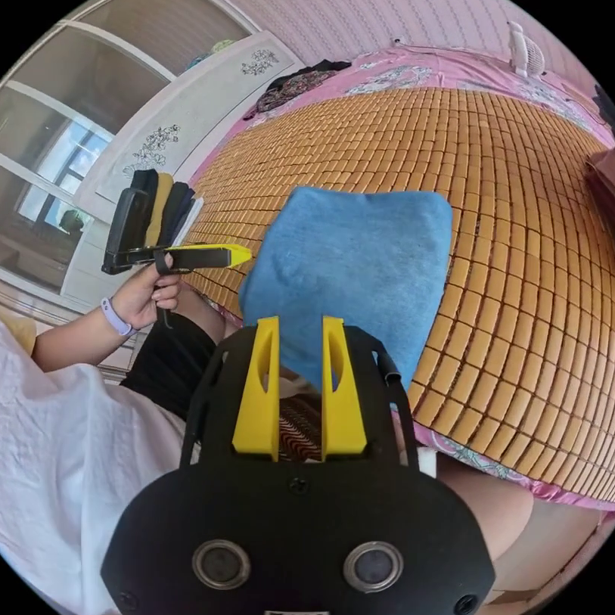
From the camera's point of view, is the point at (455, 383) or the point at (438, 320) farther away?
the point at (438, 320)
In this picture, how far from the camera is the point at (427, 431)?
174 millimeters
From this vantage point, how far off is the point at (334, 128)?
445 millimeters
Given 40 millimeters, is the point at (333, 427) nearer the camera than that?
no
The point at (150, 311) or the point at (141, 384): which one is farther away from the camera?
the point at (141, 384)
